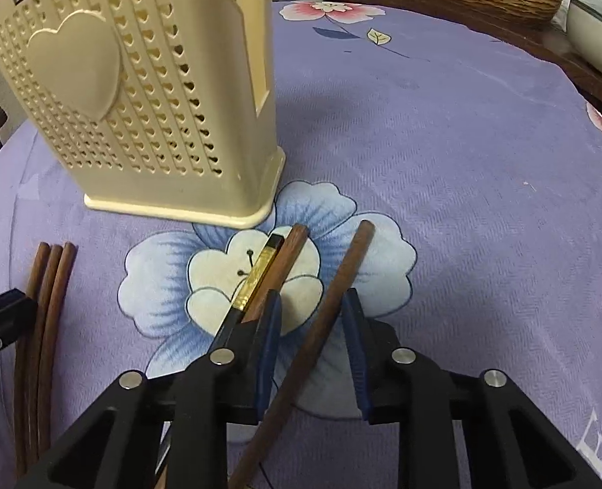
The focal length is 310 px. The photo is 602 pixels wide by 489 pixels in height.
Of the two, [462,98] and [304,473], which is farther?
[462,98]

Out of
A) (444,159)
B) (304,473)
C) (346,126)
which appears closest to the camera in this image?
(304,473)

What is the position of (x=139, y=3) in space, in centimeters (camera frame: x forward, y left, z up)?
(5.9, 4.8, 6.8)

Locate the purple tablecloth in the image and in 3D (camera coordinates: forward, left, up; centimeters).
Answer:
(485, 147), at (17.7, -12.8, 6.5)

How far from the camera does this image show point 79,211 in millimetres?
167

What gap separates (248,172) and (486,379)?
11.9 centimetres

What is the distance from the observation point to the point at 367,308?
0.128 meters

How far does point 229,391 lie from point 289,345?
0.053 metres

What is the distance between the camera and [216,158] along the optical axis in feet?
0.399

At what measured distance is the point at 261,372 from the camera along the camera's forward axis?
0.079m

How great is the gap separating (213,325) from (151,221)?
2.92 inches

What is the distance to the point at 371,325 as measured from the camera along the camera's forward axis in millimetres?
98

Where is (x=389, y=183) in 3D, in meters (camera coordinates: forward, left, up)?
(0.165, -0.049, 0.034)

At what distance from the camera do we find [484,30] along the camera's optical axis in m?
0.399

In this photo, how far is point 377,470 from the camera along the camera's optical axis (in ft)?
0.299

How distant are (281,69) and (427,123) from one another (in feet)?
0.463

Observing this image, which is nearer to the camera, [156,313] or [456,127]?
[156,313]

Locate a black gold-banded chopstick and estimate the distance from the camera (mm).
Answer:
(261, 276), 136 mm

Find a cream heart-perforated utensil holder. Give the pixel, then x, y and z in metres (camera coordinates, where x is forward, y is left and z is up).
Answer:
(136,87), at (0.089, 0.060, 0.055)

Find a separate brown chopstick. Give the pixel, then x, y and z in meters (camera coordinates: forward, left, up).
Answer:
[345, 266], at (0.137, -0.020, -0.010)

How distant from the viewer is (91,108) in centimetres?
9.7
